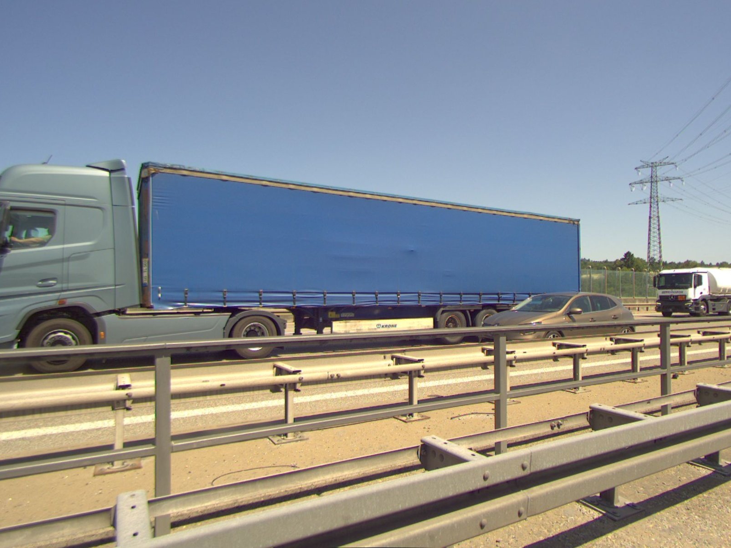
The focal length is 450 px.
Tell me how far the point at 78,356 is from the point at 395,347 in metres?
7.29

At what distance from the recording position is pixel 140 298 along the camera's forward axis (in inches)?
359

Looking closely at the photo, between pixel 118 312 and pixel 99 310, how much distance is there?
330mm

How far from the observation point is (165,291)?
931 centimetres

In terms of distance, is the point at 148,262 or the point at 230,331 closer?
the point at 148,262

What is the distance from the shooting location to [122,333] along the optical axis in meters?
8.92

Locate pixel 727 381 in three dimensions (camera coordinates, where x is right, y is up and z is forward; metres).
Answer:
(5.09, -1.45, 6.14)

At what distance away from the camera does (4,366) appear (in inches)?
350

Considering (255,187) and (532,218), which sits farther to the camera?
(532,218)

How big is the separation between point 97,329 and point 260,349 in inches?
140

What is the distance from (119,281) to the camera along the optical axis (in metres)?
8.99

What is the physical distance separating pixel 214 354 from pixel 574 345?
26.0 feet

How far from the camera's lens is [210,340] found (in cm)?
963

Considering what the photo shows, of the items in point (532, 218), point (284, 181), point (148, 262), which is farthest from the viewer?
point (532, 218)

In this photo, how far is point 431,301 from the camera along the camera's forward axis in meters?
12.6

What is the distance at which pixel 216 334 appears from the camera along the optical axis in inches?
383

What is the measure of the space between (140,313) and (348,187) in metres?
5.45

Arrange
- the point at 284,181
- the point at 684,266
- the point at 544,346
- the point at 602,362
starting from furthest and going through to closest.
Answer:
the point at 684,266, the point at 284,181, the point at 602,362, the point at 544,346

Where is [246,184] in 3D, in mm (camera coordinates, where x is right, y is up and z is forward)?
(-2660, 1921, 10153)

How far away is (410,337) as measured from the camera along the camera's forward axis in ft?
46.5

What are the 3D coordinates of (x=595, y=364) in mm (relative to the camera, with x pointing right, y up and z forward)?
(4404, -1661, 8432)

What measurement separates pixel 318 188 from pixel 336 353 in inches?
151

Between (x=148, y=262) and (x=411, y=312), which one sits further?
(x=411, y=312)
